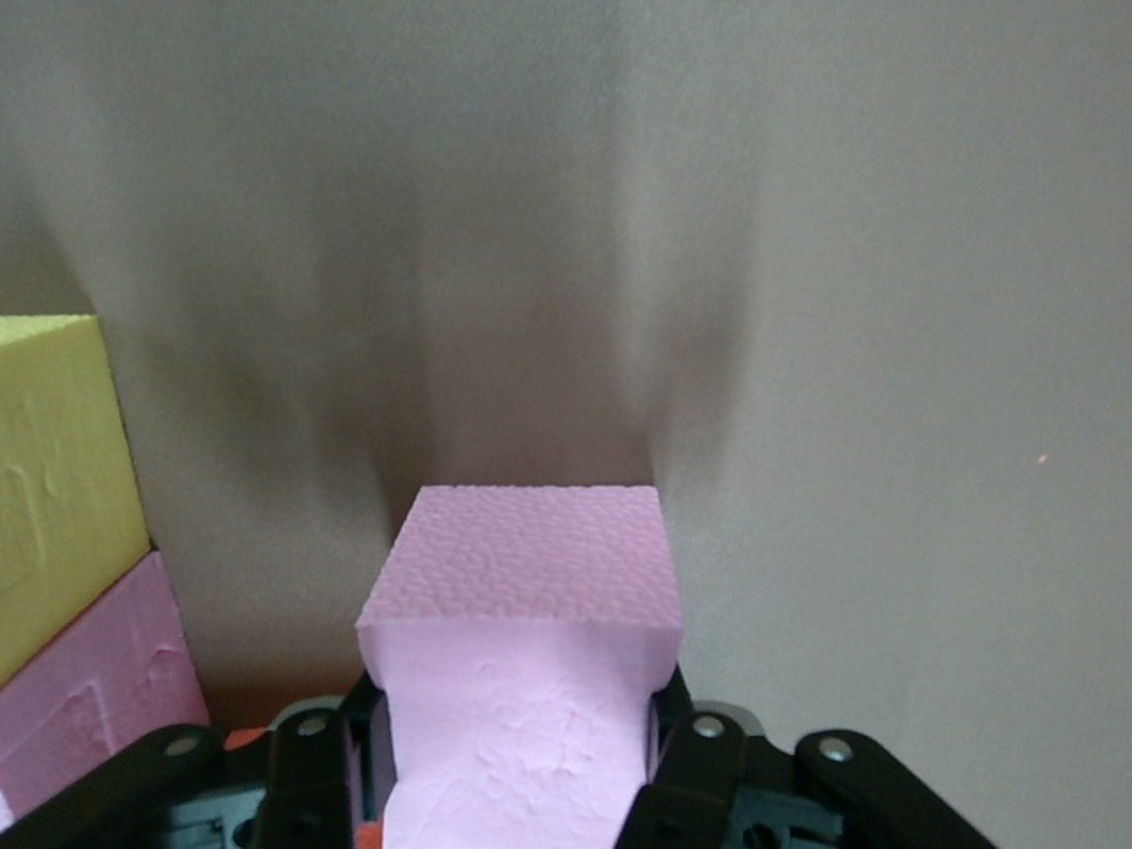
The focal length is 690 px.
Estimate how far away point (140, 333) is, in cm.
16.2
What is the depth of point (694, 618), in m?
0.192
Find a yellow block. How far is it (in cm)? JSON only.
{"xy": [73, 526], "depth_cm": 15.1}
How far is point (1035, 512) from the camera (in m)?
0.184
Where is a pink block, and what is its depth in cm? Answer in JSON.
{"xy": [520, 627], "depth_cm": 12.1}
